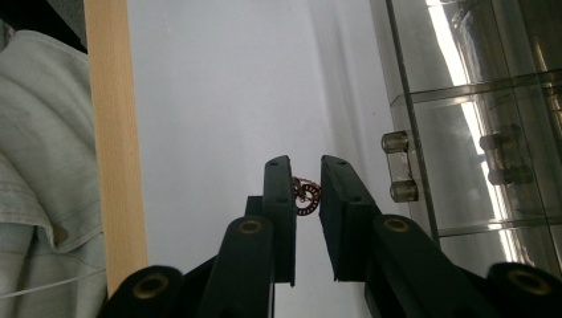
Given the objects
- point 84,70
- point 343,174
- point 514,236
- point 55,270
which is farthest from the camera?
point 84,70

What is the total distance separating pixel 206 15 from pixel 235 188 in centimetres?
12.7

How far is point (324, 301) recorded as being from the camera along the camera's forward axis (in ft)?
0.593

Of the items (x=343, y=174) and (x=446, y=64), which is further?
(x=446, y=64)

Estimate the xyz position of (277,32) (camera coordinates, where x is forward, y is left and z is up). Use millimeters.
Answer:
(204, 2, 90)

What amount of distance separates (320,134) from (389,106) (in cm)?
5.0

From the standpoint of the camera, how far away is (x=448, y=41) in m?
0.198

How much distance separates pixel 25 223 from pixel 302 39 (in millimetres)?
222

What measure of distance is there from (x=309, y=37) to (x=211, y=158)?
109 mm

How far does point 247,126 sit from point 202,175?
4.5cm

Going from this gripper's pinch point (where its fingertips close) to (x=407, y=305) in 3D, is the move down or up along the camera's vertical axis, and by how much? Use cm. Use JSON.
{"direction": "down", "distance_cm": 2.0}

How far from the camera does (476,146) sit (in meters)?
0.188

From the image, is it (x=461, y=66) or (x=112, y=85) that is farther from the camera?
(x=112, y=85)

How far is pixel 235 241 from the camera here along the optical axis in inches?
2.56

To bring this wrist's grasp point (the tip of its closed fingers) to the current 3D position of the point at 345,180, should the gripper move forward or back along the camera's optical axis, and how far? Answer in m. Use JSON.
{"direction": "back", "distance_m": 0.026}

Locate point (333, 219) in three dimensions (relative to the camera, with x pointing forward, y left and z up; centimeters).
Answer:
(8.3, -1.5, -1.8)

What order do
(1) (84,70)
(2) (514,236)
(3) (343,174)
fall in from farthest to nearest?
(1) (84,70) → (2) (514,236) → (3) (343,174)

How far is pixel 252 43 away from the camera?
0.204 metres

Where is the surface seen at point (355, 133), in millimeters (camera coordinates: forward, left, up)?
(193, -50, 17)

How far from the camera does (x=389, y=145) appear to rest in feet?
0.471

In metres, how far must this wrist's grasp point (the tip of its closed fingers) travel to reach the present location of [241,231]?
0.048

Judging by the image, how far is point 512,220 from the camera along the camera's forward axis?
7.13 inches

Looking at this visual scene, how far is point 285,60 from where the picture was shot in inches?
7.93

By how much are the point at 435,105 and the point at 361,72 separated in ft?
0.178

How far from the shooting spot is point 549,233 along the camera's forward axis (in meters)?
0.157

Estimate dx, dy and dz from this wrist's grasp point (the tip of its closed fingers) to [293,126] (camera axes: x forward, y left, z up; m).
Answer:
(0.083, 0.000, 0.028)
